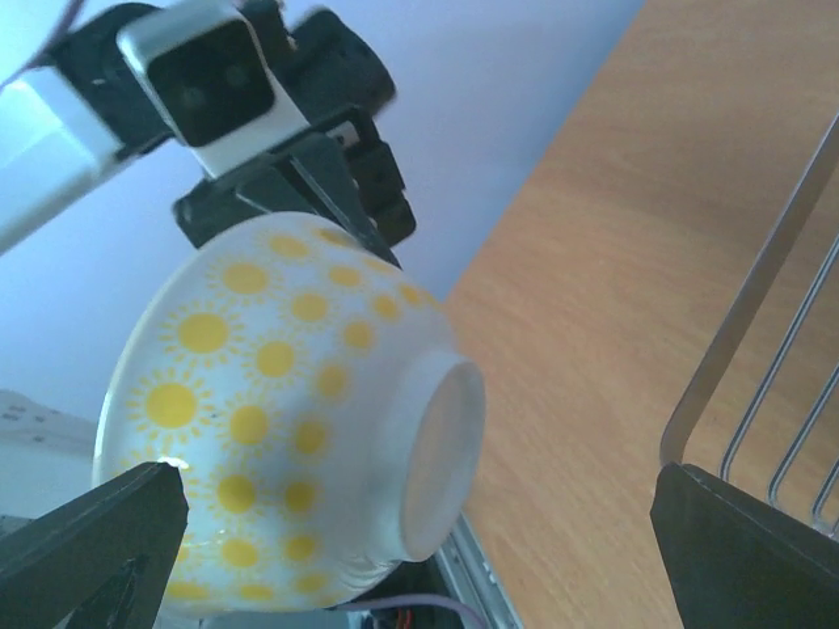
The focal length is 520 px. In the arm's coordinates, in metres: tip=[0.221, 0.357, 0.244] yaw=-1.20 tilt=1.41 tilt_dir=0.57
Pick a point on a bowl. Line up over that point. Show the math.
Bowl: at (289, 419)
Spot straight below the gripper: below the picture
Error right in the picture: about -0.014 m
Error up in the picture: about 0.014 m
Picture right, in the arm's axes = (cos(yaw), sin(yaw)) = (cos(-1.20), sin(-1.20)) = (0.362, -0.932)
Picture up, in the arm's axes = (-sin(yaw), cos(yaw)) = (0.932, 0.362)
Move = error right * picture right + error up * picture up = -0.014 * (0.362, -0.932) + 0.014 * (0.932, 0.362) = (0.008, 0.018) m
New position = tip + move = (0.221, 0.357) + (0.008, 0.018) = (0.229, 0.375) m
Length of the move = sqrt(0.008^2 + 0.018^2) = 0.01970 m
Lined up before moving (within 0.02 m)? 0.01970 < 0.02, so yes
